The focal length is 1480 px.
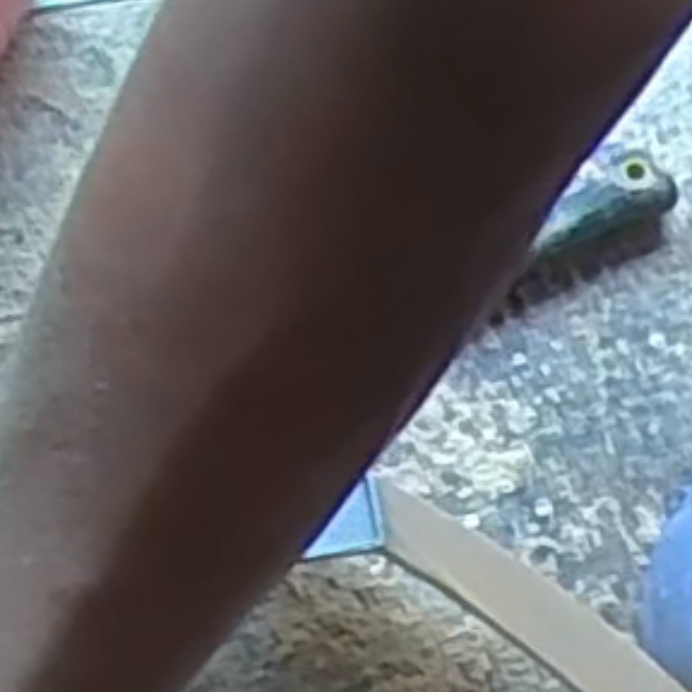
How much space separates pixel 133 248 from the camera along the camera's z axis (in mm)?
251

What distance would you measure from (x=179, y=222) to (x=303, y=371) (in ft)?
0.117

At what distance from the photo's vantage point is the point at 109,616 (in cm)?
26.8

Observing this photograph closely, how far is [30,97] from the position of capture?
0.561m

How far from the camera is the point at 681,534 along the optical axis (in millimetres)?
488

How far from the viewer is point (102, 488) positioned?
0.261 m

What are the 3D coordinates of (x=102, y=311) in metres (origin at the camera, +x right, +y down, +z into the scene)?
(-0.042, -0.006, 0.254)

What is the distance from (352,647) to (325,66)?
0.952 feet

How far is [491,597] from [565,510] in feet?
0.250

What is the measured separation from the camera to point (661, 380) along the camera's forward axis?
0.542 metres

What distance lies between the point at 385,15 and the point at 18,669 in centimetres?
13.2

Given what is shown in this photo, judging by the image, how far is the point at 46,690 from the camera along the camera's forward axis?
268mm

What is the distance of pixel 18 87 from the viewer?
0.561 m

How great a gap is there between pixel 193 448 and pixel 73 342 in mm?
28

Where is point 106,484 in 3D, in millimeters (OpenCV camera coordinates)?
(-42, 24, 260)

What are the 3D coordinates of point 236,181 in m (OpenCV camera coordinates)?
(-0.018, -0.027, 0.246)

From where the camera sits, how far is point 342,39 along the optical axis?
9.38 inches
